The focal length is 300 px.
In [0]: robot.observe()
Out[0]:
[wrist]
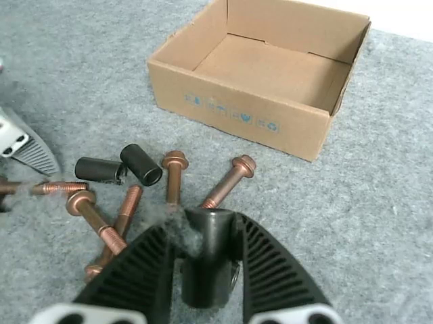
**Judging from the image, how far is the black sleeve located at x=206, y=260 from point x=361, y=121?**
I get 22.0 centimetres.

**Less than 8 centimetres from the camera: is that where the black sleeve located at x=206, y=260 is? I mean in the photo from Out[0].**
no

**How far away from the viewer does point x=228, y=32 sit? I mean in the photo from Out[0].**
Roughly 35.9 centimetres.

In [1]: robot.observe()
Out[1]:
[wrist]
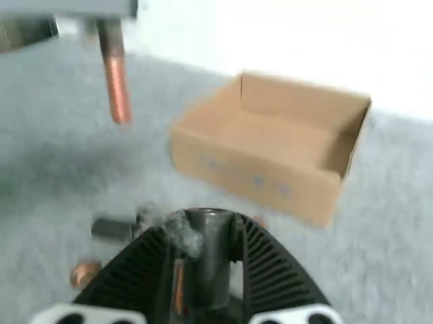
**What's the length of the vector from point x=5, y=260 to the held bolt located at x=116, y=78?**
It comes to 18.3 centimetres.

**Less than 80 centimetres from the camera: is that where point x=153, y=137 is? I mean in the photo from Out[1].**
yes

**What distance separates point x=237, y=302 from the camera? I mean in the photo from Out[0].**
The depth is 18.3 centimetres.

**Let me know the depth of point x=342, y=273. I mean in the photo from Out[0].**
Looks like 19.3 centimetres.

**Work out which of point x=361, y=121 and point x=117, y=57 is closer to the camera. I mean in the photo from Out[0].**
Point x=361, y=121 is in front.

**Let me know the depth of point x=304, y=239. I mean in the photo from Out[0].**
Looks like 20.7 centimetres.

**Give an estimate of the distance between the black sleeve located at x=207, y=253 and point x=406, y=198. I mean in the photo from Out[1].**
About 22.8 centimetres, straight-line.

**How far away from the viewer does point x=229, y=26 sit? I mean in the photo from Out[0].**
35.4 centimetres from the camera.

